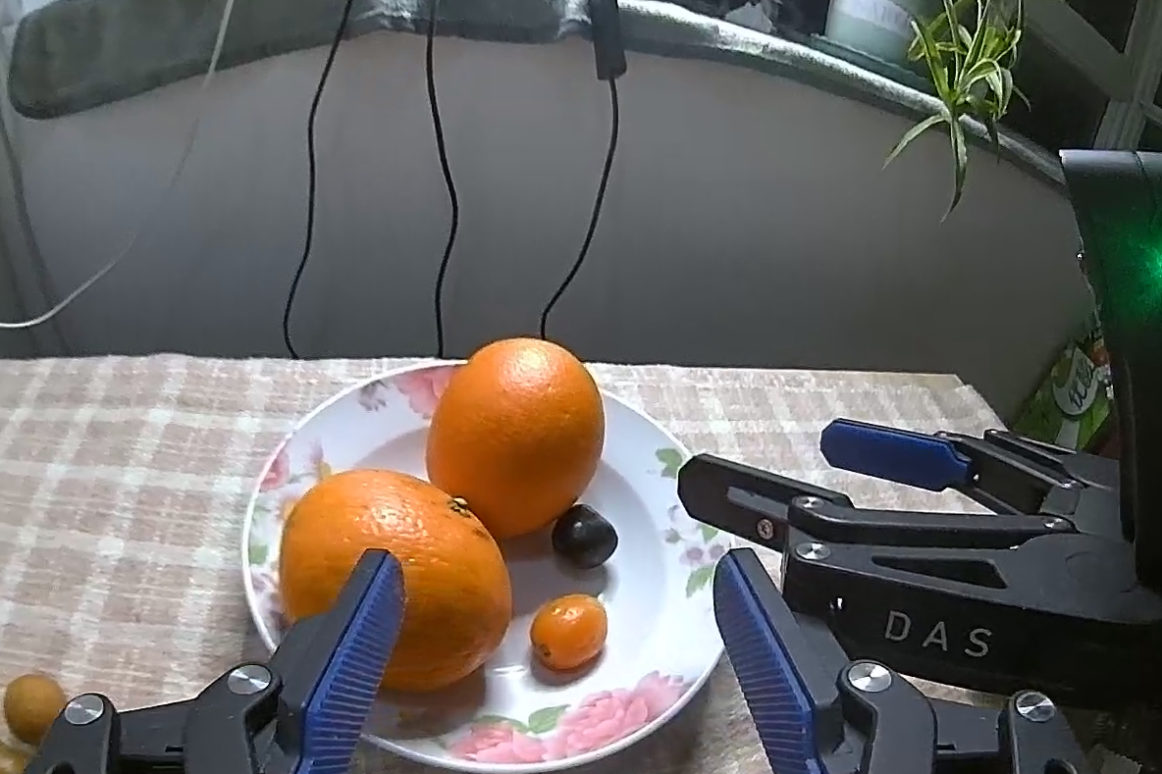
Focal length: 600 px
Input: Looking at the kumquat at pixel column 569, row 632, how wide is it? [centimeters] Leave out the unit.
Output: 2.6
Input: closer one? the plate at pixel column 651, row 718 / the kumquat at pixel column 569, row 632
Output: plate
